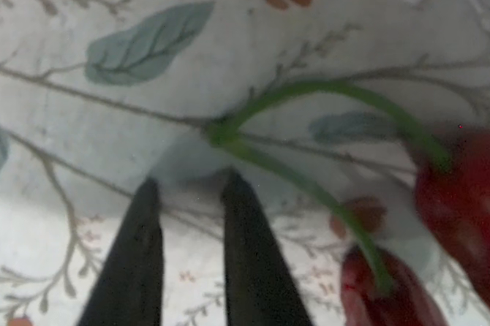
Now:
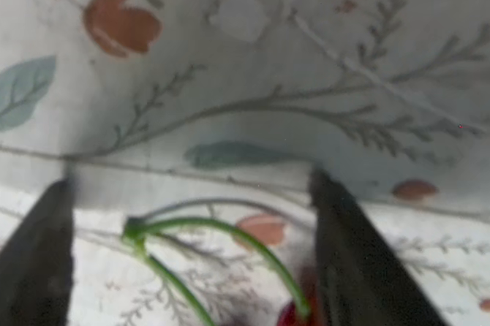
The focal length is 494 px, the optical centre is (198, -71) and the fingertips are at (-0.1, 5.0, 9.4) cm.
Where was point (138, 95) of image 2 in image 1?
[285, 53]
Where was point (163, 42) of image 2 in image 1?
out of view
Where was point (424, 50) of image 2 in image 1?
out of view
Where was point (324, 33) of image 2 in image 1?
[484, 0]
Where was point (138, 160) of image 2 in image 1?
[261, 129]
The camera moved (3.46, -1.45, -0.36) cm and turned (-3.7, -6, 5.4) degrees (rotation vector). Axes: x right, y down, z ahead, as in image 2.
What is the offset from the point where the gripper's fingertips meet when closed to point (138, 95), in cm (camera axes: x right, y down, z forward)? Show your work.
Match in image 1: (285, 53)
Lens distortion: small
With the camera's turn undone = (285, 53) rotated by (3.7, 6, -5.4) degrees = (348, 11)
Disparity in x = 348 − 138 = 210 px
Pixels from centre = 348 − 198 = 150 px
Depth = (focal length × move right − pixels from centre × move ahead) ÷ disparity = (494 × 3.46 − 150 × (-0.36)) ÷ 210 = (1709.24 − (-54)) ÷ 210 = 1763.24 ÷ 210 = 8.4 cm
Right of the camera ≈ -1.0 cm
Down from the camera ≈ 2.6 cm
Offset = (right, down, depth) − fingertips = (-1.0, 2.6, 8.4) − (-0.1, 5.0, 9.4) = (-0.9, -2.4, -1.0) cm
Between the fingers? no
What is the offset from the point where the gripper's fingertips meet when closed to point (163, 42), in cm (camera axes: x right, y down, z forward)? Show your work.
Match in image 1: out of view, so can't triangulate
Depth by eye ≈ 7.9 cm
Right of the camera = (x − centre x) × depth ÷ focal length = (163 − 198) × 7.9 ÷ 494 = -0.6 cm
Down from the camera = (y − centre y) × depth ÷ focal length = (42 − (-71)) × 7.9 ÷ 494 = 1.8 cm
Offset = (right, down, depth) − fingertips = (-0.6, 1.8, 7.9) − (-0.1, 5.0, 9.4) = (-0.5, -3.2, -1.5) cm
Between the fingers? no
